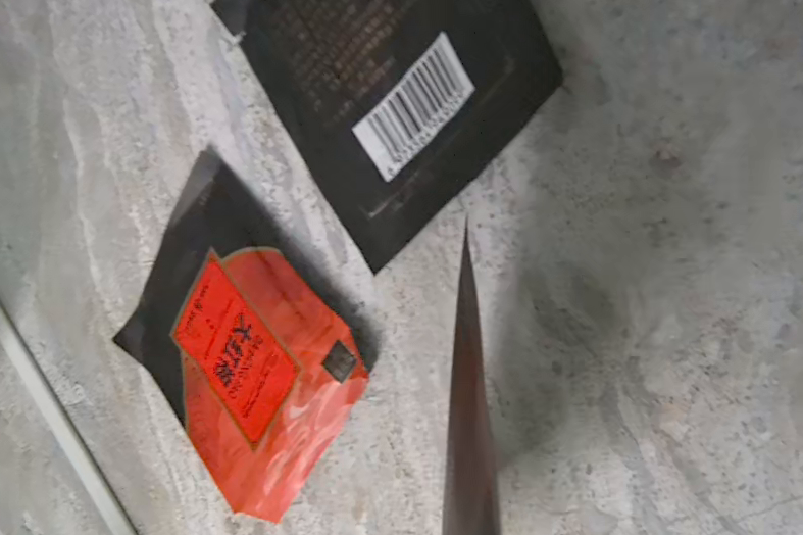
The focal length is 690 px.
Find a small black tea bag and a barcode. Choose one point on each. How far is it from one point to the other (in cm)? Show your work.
Small black tea bag: at (394, 29), depth ≈ 16.9 cm
Barcode: at (414, 108), depth ≈ 17.0 cm
Difference across the image ≈ 1.9 cm
Depth difference = 17.0 - 16.9 = 0.1 cm
Distance = sqrt(difference across the image^2 + depth difference^2) = sqrt(1.9^2 + 0.1^2) = 1.9 cm
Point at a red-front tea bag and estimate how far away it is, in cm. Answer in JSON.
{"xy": [253, 390], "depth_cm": 21.0}
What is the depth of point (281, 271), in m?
0.201
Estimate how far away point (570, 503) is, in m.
0.169
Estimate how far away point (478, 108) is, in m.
0.161
